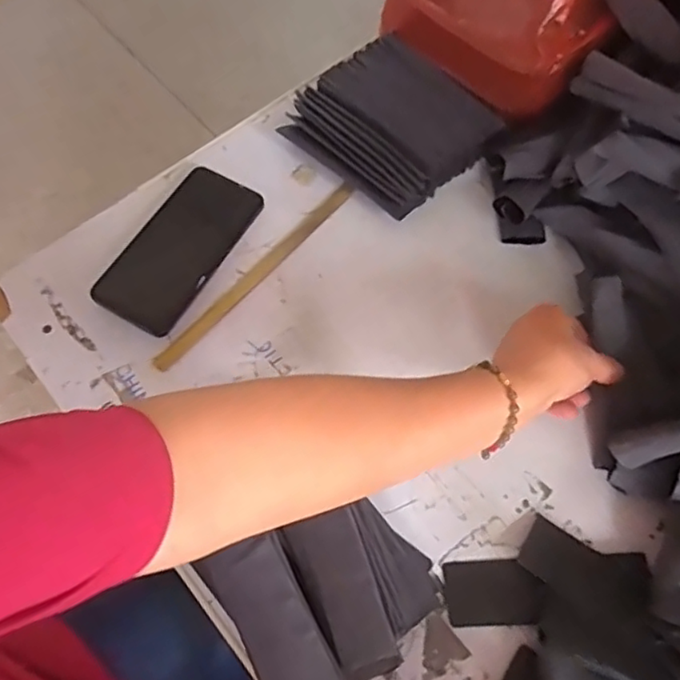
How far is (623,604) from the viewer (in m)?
0.452

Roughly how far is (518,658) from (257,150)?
0.496 meters

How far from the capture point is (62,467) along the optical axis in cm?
24.5

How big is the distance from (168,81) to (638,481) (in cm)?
210.9

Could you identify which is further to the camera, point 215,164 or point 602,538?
point 215,164

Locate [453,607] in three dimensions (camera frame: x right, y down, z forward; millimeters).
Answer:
(82, 195, 460)

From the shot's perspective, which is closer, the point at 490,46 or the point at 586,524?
the point at 586,524

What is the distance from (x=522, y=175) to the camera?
1.852 ft

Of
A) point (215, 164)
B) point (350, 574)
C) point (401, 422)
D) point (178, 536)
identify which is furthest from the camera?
point (215, 164)

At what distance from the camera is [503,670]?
1.462ft

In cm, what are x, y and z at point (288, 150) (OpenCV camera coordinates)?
(-5.1, -18.7, 62.2)

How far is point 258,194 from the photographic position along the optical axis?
1.928ft

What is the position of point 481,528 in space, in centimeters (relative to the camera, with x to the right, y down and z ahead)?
(10.9, 14.5, 48.6)

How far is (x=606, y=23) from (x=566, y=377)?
0.339 meters

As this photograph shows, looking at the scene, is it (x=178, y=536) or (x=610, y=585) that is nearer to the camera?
(x=178, y=536)

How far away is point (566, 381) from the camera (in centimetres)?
41.9

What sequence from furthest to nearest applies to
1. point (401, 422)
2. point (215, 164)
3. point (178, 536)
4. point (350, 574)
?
point (215, 164) > point (350, 574) > point (401, 422) > point (178, 536)

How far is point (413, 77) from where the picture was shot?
0.610 metres

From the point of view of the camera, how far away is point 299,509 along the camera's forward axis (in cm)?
33.7

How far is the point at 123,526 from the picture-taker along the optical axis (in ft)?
0.866

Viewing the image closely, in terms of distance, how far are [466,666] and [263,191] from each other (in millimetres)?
435

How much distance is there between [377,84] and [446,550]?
17.06 inches

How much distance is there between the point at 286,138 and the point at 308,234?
0.106 m
